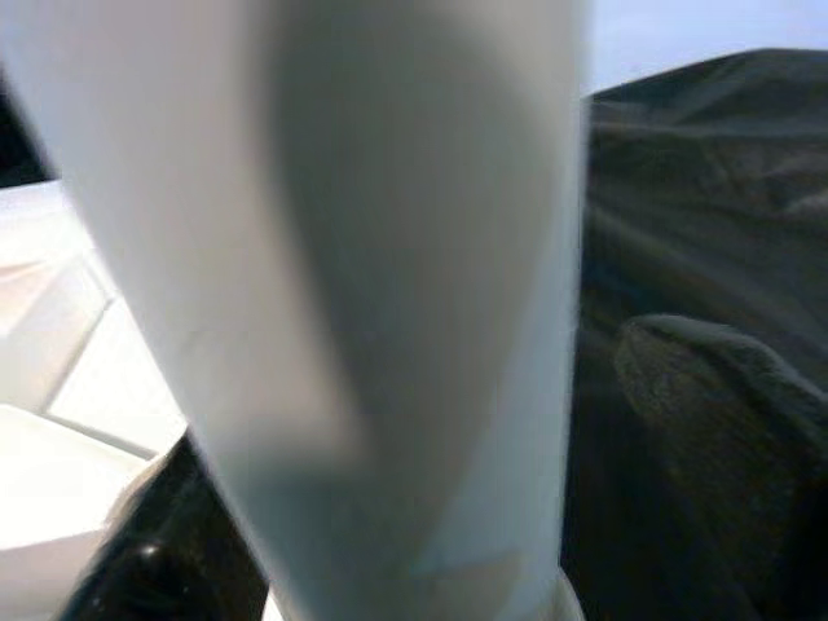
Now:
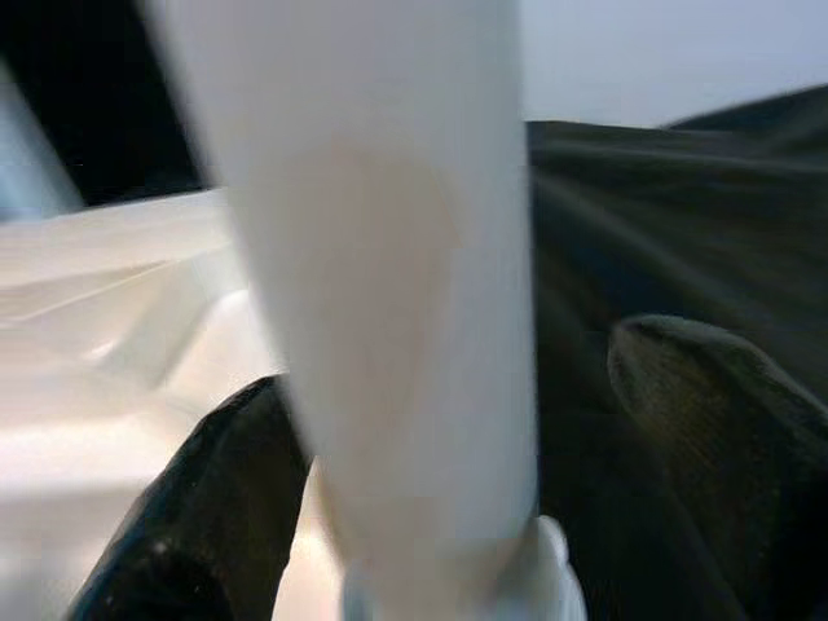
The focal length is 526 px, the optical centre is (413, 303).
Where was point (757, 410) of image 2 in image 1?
on the gripper
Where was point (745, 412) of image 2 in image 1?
on the gripper
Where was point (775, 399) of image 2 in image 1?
on the gripper
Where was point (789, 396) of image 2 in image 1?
on the gripper
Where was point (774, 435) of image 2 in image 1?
on the gripper
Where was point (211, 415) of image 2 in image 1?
on the gripper
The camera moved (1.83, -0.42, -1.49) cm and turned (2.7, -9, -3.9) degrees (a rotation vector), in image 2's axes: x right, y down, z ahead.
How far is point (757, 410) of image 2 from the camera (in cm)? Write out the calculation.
In image 1: it moves with the camera, so can't triangulate
Depth by eye ≈ 6.6 cm
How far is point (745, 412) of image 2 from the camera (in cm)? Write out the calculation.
In image 1: it moves with the camera, so can't triangulate
Depth by eye ≈ 6.7 cm
